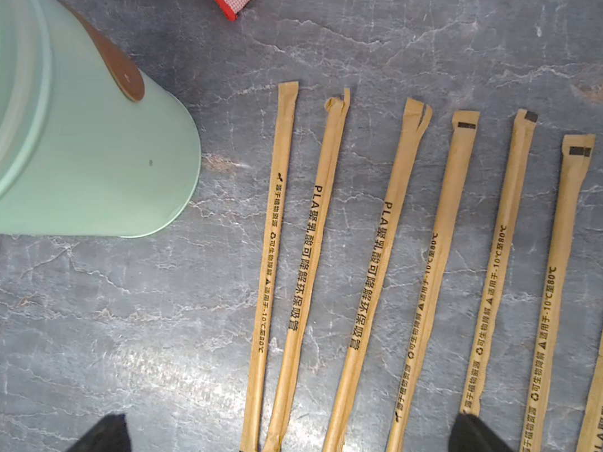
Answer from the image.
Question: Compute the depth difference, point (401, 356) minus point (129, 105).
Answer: 2.5 inches

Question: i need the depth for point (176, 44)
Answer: 10.5 inches

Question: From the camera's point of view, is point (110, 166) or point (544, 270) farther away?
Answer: Point (544, 270)

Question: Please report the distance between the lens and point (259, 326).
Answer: 9.7 inches

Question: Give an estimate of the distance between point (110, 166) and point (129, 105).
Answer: 1.2 inches

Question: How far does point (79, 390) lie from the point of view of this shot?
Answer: 10.4 inches

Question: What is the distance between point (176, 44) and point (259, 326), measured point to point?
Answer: 7.7 inches

